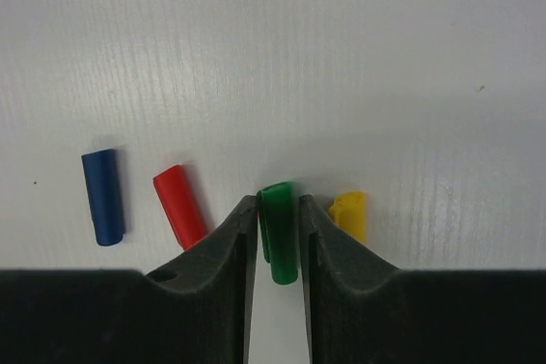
The yellow cap located at column 345, row 211 stays put; if you carried the blue cap located at column 98, row 163 there, would you move it right or left across the image?
[A] left [B] right
[B]
Which horizontal direction does the yellow cap located at column 345, row 211 take toward the red cap located at column 172, row 186 in this image, right or left?
[A] left [B] right
[A]
